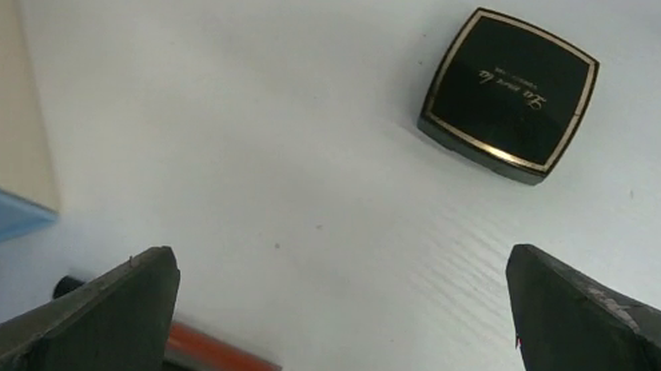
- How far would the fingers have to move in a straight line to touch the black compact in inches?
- 5.8 in
